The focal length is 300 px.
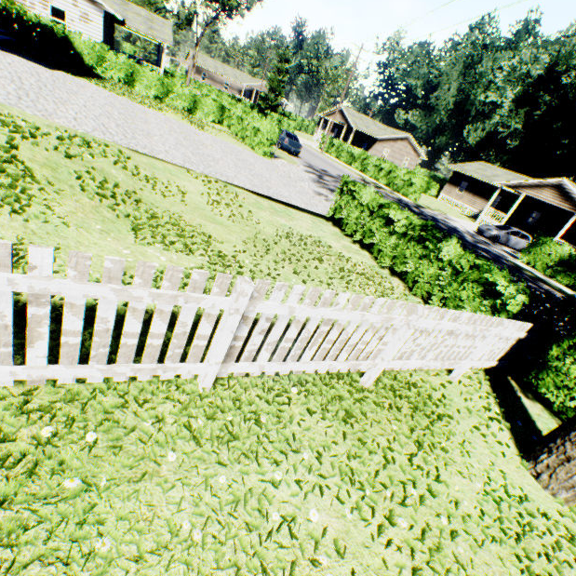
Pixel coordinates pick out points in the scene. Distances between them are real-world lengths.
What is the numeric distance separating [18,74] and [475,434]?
53.2ft

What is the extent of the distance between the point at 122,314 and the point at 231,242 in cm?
341

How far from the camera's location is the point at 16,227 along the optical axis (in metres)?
3.71

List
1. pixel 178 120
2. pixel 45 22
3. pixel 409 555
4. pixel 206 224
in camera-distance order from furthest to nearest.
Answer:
pixel 45 22, pixel 178 120, pixel 206 224, pixel 409 555

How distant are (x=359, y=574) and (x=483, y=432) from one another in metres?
3.52

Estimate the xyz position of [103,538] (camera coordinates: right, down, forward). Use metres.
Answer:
(-1.12, 1.53, 1.85)

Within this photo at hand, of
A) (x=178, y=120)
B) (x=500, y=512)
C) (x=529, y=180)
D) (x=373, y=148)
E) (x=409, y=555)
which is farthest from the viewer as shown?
(x=373, y=148)

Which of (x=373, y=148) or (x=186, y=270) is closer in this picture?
(x=186, y=270)

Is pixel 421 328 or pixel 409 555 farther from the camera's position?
pixel 421 328

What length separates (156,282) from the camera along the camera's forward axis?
4107mm

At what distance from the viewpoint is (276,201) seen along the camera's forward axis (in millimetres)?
11700

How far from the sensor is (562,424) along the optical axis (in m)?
4.24

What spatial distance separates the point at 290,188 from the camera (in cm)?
1442

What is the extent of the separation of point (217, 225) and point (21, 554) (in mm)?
5918

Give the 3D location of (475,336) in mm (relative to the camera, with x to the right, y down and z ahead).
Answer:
(3236, 825, 5090)

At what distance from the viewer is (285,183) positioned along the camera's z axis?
14.8m

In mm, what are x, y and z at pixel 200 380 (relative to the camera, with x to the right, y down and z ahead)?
(-863, 905, 2964)

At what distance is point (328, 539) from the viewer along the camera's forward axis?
2467 millimetres

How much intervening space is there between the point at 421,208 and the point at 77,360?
94.3 feet

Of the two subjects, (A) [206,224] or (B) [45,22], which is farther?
(B) [45,22]

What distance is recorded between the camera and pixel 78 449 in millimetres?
2191

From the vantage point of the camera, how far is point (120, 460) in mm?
2237

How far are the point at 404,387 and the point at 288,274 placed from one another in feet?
10.4
